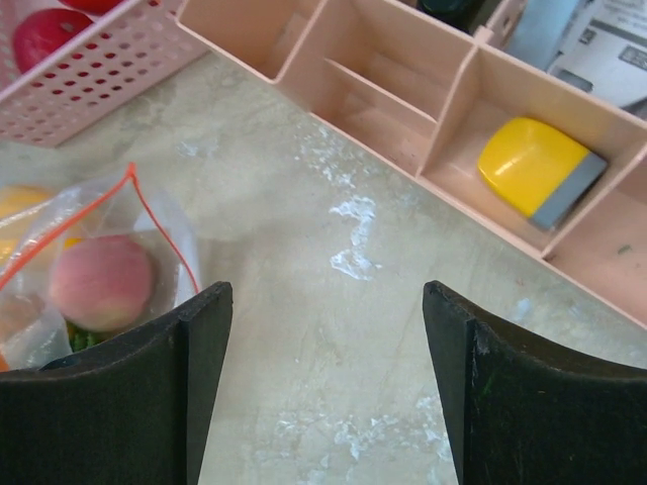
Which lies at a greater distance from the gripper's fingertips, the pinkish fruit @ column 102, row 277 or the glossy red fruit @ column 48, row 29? glossy red fruit
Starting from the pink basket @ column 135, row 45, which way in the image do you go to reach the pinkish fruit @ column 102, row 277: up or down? down
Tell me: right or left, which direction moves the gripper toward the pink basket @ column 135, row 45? left
